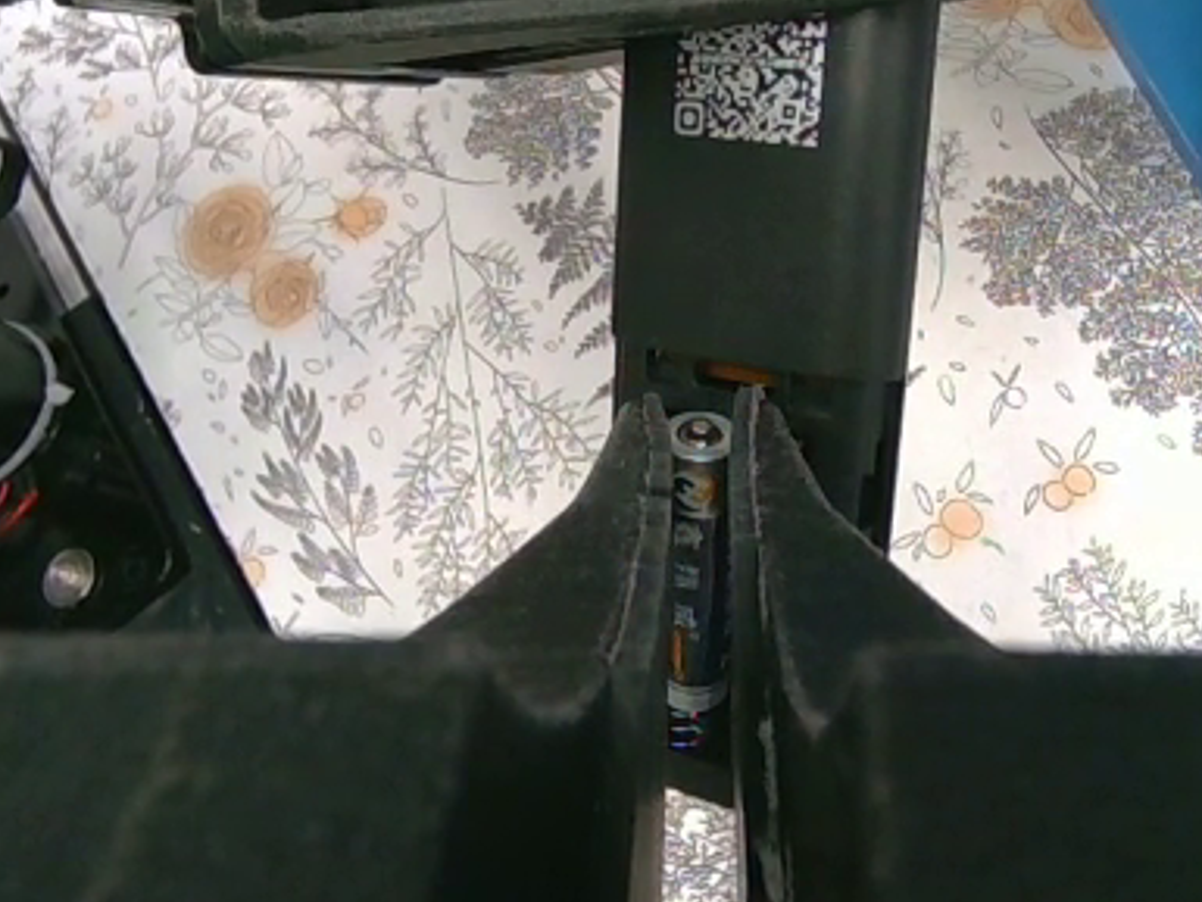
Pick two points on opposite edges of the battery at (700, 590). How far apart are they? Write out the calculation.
Physical size ≈ 4.1 cm
Endpoints: (700, 413), (700, 744)
Apparent size = 744 − 413 = 331 px
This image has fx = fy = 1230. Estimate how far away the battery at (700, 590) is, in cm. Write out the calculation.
Distance = focal length × physical size ÷ apparent size = 1230 × 4.1 ÷ 331 = 15.2 cm
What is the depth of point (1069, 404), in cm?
37.4
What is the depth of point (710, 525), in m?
0.15
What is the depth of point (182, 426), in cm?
44.1
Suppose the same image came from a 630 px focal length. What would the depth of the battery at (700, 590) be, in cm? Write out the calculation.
Distance = focal length × physical size ÷ apparent size = 630 × 4.1 ÷ 331 = 7.8 cm
